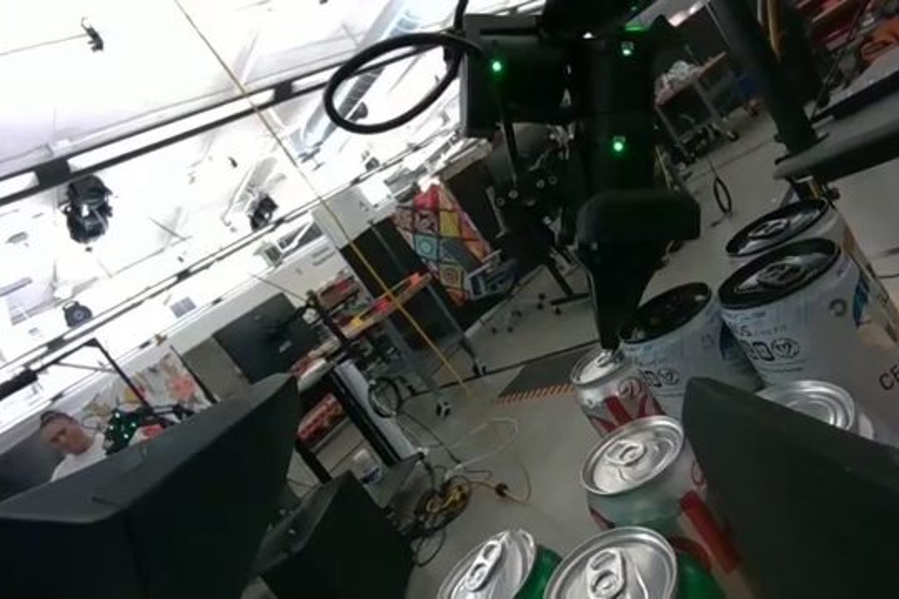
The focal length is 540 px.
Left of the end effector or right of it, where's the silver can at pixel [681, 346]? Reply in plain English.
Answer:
The silver can at pixel [681, 346] lies to the gripper's right.
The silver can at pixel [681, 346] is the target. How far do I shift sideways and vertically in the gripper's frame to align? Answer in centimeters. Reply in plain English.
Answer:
To line the gripper up with the silver can at pixel [681, 346] in its own frame, it should move 10.6cm right and 5.4cm down.
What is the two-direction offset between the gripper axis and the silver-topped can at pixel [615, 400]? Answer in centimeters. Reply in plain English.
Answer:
To center the silver-topped can at pixel [615, 400] on the tool axis, the gripper moves 8.9cm right and 10.5cm down.
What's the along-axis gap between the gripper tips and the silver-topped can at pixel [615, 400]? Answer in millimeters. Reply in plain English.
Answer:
Along where the gripper points, the separation between its tips and the silver-topped can at pixel [615, 400] is 181mm.
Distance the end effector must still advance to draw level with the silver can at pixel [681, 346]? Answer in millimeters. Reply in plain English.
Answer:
The silver can at pixel [681, 346] lies ahead of the gripper tips, along the gripper axis, by 145mm.
